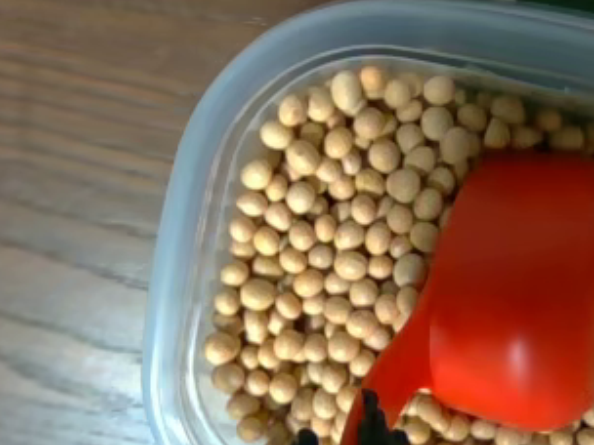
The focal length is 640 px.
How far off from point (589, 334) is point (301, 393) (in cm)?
6.2

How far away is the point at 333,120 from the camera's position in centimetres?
13.6

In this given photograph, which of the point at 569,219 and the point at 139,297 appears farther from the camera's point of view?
the point at 139,297

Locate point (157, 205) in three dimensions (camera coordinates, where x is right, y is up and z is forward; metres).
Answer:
(-0.042, 0.005, 0.197)

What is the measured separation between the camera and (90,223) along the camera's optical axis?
200 mm

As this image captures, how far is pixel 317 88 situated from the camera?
132mm

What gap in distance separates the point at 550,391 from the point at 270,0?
0.416ft

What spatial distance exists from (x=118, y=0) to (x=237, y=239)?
91 millimetres

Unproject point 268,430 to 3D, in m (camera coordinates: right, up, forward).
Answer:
(-0.006, -0.047, 0.141)

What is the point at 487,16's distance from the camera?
10.9 centimetres

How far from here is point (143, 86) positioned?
19.0 cm

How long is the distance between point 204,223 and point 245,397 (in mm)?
42

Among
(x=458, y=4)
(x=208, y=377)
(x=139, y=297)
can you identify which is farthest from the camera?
(x=139, y=297)

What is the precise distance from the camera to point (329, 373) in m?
0.14

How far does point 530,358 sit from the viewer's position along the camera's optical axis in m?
0.11

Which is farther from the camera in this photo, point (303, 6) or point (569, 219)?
point (303, 6)

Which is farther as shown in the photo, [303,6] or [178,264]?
[303,6]

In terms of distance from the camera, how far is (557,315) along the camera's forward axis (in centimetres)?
11.4

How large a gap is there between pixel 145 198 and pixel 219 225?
0.240ft

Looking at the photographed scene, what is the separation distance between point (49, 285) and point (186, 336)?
9.4cm

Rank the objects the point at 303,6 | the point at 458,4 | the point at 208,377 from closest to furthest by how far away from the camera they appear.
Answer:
the point at 458,4, the point at 208,377, the point at 303,6

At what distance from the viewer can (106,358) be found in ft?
0.69

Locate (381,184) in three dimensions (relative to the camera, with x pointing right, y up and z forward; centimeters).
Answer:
(1.9, 0.8, 13.8)
